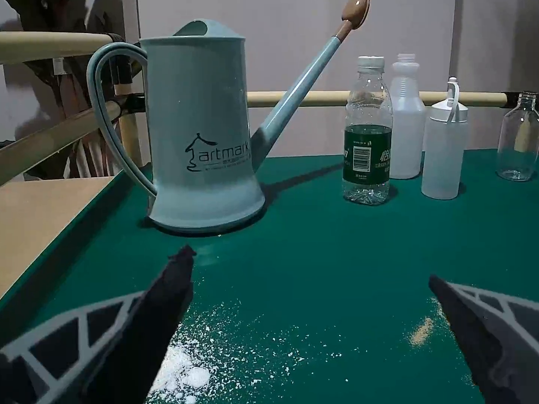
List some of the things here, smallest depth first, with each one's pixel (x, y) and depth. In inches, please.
clear glass bottle: [368, 130]; 17.5 in
plastic bottle green label: [367, 147]; 17.6 in
white plastic bottle: [447, 126]; 18.3 in
white squeeze bottle: [409, 110]; 21.1 in

